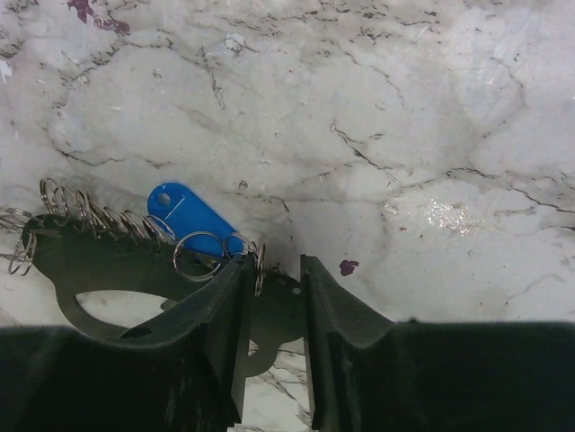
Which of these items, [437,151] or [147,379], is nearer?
[147,379]

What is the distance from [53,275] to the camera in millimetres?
186

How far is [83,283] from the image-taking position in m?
0.185

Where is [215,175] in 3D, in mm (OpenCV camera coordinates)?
(-33, -19, 154)

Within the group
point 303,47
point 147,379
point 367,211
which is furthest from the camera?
point 367,211

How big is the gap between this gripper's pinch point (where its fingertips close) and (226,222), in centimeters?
3.2

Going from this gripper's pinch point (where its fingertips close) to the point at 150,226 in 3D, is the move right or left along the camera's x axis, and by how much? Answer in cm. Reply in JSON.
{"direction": "left", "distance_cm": 6.1}

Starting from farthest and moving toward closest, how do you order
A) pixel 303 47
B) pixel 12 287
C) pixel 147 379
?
1. pixel 12 287
2. pixel 303 47
3. pixel 147 379

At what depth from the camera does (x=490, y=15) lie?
0.119m

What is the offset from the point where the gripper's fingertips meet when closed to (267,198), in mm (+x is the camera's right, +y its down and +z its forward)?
(-4, -28, 6)

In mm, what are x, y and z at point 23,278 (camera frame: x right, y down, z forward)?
(-147, 33, 192)

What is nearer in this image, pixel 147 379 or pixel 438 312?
pixel 147 379

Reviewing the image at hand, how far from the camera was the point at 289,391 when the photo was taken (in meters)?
0.199

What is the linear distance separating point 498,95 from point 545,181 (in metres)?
0.040

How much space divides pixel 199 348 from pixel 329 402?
0.026 m

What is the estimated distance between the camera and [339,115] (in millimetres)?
138

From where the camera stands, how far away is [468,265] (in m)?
0.155

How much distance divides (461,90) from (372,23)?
41mm

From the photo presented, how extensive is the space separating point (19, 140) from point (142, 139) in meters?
0.061

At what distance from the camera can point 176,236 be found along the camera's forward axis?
0.167 metres

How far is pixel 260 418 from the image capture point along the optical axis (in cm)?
21.0

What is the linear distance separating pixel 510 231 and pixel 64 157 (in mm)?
200

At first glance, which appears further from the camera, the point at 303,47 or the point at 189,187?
the point at 189,187

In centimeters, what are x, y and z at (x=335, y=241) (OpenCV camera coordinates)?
(2.0, 1.0, 15.9)

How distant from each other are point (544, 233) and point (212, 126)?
0.478 ft

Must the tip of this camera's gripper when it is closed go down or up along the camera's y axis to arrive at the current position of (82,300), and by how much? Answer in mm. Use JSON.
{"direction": "down", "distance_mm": 25}

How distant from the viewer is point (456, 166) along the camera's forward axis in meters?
0.140
